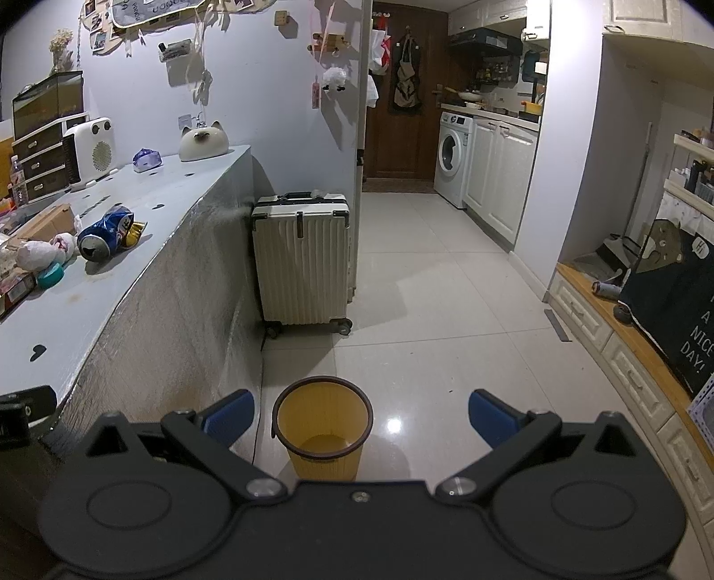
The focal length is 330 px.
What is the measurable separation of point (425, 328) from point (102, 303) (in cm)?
129.8

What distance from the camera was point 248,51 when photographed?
866mm

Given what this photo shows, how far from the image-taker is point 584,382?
119.2 centimetres

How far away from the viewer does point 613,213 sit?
4.413ft

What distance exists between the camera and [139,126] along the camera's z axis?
933mm

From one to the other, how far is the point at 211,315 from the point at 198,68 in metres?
0.966

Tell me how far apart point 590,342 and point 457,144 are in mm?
1993

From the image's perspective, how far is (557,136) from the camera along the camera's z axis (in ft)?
4.436

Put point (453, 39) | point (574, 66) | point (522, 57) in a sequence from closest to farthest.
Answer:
1. point (574, 66)
2. point (522, 57)
3. point (453, 39)

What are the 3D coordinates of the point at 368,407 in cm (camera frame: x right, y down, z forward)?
(1.1, 24.0, 79.7)

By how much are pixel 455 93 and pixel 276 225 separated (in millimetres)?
2687

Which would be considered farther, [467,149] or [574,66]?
[467,149]

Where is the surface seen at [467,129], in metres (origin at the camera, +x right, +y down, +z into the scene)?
(0.835, -1.471, 2.329)

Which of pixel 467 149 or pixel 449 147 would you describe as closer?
pixel 467 149

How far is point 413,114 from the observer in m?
2.886

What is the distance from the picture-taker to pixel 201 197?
574mm

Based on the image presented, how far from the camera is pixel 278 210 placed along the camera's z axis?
1079 millimetres

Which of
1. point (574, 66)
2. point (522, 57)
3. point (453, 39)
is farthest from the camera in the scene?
point (453, 39)

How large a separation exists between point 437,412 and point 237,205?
938 millimetres

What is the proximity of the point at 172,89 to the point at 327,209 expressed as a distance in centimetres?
79.5

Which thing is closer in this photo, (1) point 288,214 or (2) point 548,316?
(1) point 288,214

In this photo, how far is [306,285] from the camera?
4.058 feet

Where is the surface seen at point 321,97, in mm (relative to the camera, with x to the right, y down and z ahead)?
(-156, -770, 1025)
